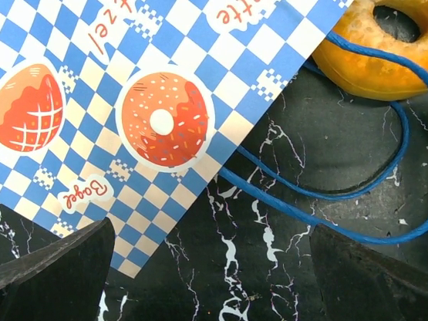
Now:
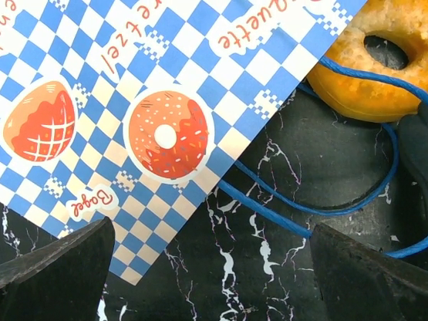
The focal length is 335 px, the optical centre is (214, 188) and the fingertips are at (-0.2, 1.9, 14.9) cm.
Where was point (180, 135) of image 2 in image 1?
[177, 120]
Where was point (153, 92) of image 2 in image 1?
[146, 74]
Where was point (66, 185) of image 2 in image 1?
[57, 176]
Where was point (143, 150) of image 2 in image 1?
[138, 136]
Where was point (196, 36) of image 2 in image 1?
[193, 10]
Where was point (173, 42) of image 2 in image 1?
[167, 18]
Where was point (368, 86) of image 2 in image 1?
[377, 62]
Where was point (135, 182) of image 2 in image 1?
[130, 171]
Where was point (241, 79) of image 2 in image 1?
[243, 57]
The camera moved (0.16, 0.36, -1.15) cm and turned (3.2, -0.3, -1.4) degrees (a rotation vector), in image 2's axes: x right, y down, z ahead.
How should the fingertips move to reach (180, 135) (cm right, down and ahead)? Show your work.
In image 1: (177, 120)
Lens distortion: small
Without the rotation = (177, 120) rotated by (-3.2, 0.3, 1.4) degrees = (181, 138)
Shift in y = 138 - 135 = 3 px, too small to triangulate
Estimated depth ≈ 16.8 cm
Right of the camera = (x - centre x) × depth / focal length = (180 - 214) × 16.8 / 335 = -1.7 cm
Down from the camera = (y - centre y) × depth / focal length = (135 - 188) × 16.8 / 335 = -2.7 cm
Offset = (right, down, depth) - fingertips = (-1.7, -2.7, 16.8) - (-0.2, 1.9, 14.9) = (-1.5, -4.6, 1.9) cm
Is that point where the fingertips would close? no
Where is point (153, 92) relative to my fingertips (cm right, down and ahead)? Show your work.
In image 1: (146, 74)
Lens distortion: small
Without the rotation = (146, 74) rotated by (-3.2, 0.3, 1.4) degrees = (152, 93)
Shift in x = 152 - 153 = -1 px, too small to triangulate
Estimated depth ≈ 16.5 cm
Right of the camera = (x - centre x) × depth / focal length = (153 - 214) × 16.5 / 335 = -3.0 cm
Down from the camera = (y - centre y) × depth / focal length = (92 - 188) × 16.5 / 335 = -4.7 cm
Offset = (right, down, depth) - fingertips = (-3.0, -4.7, 16.5) - (-0.2, 1.9, 14.9) = (-2.8, -6.6, 1.6) cm
Is that point where the fingertips would close? no
